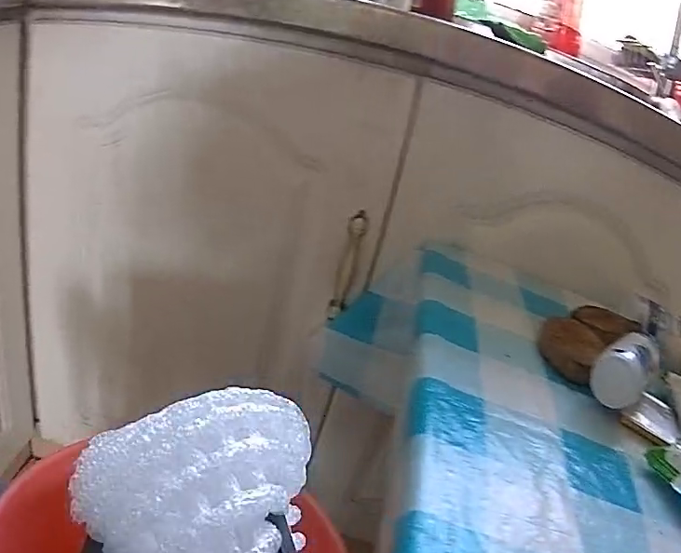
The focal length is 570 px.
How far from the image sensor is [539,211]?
1.849 feet

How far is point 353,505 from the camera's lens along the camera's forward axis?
754mm

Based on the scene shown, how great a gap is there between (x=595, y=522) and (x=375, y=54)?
0.428 metres

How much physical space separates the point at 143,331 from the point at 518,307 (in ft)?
1.455

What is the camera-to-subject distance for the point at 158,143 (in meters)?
0.575

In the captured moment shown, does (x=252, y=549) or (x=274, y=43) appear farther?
(x=274, y=43)

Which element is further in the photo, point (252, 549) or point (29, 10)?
point (29, 10)

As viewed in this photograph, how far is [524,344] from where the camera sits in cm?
43.0

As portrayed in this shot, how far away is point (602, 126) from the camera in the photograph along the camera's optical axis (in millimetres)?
508

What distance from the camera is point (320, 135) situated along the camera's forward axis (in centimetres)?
55.9

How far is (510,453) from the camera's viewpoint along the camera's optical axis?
298mm

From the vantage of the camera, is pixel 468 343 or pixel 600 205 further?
pixel 600 205

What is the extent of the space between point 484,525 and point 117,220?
1.716 feet

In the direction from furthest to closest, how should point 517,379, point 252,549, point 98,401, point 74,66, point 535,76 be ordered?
point 98,401 → point 74,66 → point 535,76 → point 517,379 → point 252,549

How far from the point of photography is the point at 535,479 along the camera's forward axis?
0.285 metres

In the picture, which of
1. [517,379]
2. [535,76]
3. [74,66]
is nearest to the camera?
[517,379]

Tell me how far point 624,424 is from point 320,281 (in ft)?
1.162

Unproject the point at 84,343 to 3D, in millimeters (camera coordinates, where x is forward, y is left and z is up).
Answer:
(693, 334, -82)

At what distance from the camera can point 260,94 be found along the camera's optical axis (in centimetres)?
54.6

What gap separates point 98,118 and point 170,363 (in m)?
0.316

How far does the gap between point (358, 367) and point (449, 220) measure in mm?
185

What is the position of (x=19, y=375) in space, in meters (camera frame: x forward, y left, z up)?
(0.694, 0.443, -0.129)

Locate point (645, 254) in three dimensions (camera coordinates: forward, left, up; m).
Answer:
(0.565, -0.337, 0.039)
